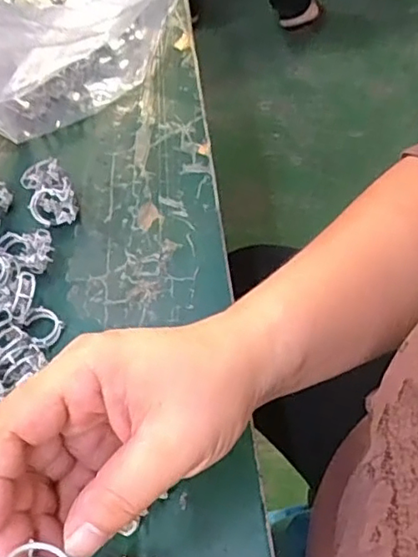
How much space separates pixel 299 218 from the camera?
4.090ft

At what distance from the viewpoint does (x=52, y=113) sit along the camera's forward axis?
1.477ft

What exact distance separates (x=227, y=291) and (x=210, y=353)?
143 mm

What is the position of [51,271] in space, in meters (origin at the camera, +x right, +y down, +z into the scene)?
(-0.104, -0.003, 0.383)

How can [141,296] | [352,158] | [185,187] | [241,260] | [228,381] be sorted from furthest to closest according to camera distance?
1. [352,158]
2. [241,260]
3. [185,187]
4. [141,296]
5. [228,381]

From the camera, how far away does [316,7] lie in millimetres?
1458

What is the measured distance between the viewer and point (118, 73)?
0.461 metres

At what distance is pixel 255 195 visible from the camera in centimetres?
125.5

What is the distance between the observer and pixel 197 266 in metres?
0.375

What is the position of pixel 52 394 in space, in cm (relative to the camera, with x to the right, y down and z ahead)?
(-5.5, 4.2, 20.4)

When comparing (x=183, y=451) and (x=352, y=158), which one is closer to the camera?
(x=183, y=451)

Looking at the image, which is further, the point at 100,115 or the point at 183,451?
the point at 100,115

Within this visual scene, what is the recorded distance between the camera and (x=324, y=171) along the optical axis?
1.329 meters

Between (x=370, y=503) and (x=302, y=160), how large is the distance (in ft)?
3.807

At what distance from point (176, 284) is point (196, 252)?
0.084 feet

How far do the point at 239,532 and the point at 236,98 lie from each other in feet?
4.124

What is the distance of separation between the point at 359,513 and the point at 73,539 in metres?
0.126

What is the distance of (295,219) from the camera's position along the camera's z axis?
4.095 feet

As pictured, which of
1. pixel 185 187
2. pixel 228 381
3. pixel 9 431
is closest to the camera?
pixel 9 431

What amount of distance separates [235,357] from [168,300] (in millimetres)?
145

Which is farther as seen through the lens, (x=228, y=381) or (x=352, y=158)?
(x=352, y=158)

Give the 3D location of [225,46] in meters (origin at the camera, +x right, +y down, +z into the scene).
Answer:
(0.041, -0.589, 1.555)

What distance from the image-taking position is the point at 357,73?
1.457 m
